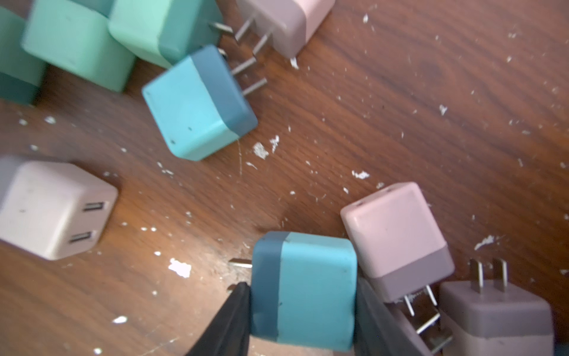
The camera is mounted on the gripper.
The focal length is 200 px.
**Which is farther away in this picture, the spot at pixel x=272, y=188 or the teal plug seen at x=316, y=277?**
The spot at pixel x=272, y=188.

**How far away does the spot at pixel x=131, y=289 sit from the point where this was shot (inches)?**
5.0 inches.

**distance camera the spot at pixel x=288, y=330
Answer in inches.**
3.5 inches.

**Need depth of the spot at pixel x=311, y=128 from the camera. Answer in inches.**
5.3 inches.

